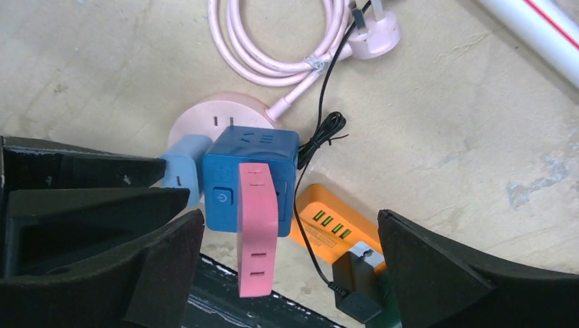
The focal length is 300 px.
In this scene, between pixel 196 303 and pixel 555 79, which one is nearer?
pixel 555 79

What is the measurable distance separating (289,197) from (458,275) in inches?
4.90

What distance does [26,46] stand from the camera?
0.808 feet

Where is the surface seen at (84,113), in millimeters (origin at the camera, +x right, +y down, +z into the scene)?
(-193, -50, 268)

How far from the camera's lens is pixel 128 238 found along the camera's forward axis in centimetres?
15.5

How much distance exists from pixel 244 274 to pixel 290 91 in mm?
158

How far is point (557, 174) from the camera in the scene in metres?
0.27

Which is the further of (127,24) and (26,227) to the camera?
(127,24)

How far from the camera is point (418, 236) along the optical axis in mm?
106

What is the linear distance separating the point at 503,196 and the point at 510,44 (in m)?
0.14

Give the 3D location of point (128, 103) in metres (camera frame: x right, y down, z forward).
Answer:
(-0.149, -0.057, 0.262)

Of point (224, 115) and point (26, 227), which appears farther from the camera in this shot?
point (224, 115)

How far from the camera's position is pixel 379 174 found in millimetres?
280

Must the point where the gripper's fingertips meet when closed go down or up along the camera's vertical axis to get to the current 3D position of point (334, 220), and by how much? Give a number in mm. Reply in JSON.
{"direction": "down", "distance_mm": 21}

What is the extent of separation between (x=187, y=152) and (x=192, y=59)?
8.8cm

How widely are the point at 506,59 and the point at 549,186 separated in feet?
0.44

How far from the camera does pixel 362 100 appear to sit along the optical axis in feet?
0.82

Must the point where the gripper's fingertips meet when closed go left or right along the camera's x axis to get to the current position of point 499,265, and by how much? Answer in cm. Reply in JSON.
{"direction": "right", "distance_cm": 5.7}

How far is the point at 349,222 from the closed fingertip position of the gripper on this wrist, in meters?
0.13

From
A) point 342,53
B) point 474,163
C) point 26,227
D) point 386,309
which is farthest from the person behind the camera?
point 474,163

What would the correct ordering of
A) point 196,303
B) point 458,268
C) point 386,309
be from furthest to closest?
point 196,303
point 386,309
point 458,268

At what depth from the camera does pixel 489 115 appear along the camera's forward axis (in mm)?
251

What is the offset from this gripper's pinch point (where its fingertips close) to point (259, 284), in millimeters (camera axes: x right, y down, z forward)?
(-16, 33, 3)

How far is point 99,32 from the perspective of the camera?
23.9 centimetres

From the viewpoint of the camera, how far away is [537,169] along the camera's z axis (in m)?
0.27

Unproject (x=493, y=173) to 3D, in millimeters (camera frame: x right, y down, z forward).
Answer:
(185, 5, 273)

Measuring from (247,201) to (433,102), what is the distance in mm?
189
